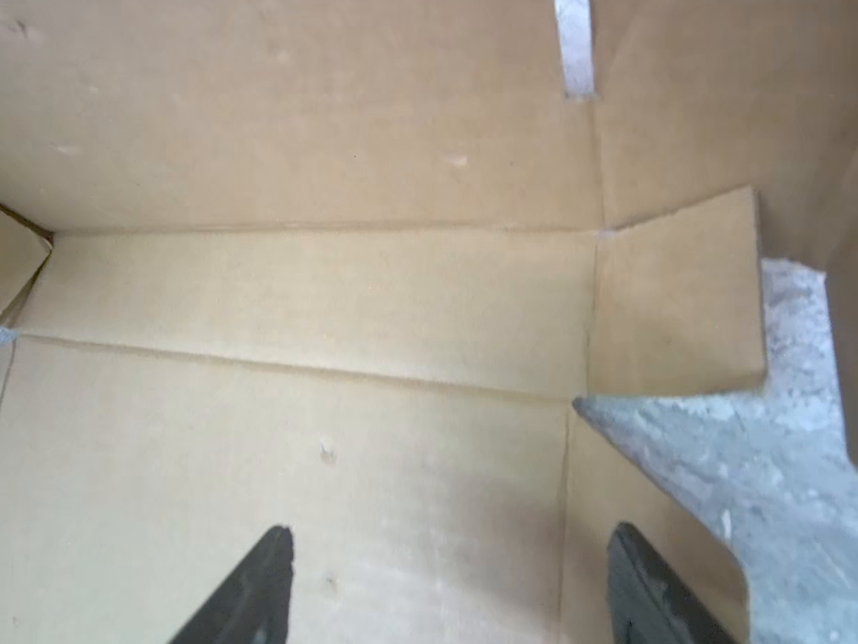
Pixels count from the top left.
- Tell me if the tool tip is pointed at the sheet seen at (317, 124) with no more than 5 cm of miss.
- no
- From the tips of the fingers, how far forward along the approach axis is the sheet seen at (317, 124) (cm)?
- 7.3 cm
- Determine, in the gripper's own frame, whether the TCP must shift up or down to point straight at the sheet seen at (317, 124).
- up
